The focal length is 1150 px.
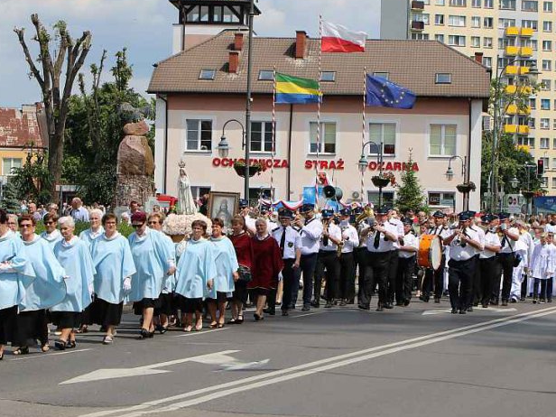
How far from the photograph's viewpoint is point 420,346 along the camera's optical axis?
615 inches

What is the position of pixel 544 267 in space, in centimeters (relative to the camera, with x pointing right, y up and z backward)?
(626, -139, -2722)

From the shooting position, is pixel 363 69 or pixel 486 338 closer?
pixel 486 338

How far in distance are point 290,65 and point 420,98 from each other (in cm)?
750

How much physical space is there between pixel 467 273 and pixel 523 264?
6157 millimetres

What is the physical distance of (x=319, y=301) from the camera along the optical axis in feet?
76.1

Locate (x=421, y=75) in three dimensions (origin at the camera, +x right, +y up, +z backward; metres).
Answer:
(7.94, 7.39, -64.40)

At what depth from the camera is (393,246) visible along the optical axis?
2228 cm

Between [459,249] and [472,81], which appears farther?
[472,81]

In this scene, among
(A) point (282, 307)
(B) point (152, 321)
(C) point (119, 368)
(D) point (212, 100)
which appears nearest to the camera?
(C) point (119, 368)

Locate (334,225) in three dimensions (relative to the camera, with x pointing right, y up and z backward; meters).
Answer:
(1.12, -0.33, -23.01)

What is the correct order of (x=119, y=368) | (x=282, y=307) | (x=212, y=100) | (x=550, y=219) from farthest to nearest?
(x=212, y=100), (x=550, y=219), (x=282, y=307), (x=119, y=368)

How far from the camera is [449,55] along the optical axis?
6570cm

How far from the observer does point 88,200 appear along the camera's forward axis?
67.4m

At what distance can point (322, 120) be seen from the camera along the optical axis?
63.1 m

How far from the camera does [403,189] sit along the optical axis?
194 ft

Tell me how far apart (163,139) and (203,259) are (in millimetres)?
45175

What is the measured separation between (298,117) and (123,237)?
4685 cm

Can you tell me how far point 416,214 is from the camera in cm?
3319

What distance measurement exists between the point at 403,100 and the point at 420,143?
1883 cm

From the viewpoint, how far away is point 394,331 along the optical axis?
58.1 ft

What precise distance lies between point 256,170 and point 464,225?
57.6ft

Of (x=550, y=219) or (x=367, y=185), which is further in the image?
(x=367, y=185)
